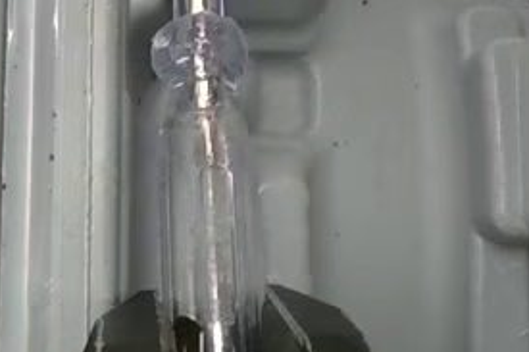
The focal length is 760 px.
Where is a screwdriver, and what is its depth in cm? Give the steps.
Pixel: (201, 162)
Opposite edges: (159, 196), (259, 193)
Size in the image = sqrt((259 - 159)**2 + (196 - 193)**2) = 100 px
Actual size ~ 1.4 cm
Depth = focal length * actual size / size in the image = 760 * 1.4 / 100 = 10.6 cm
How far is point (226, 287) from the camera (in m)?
0.10
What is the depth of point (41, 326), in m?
0.09
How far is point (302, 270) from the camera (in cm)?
10.9
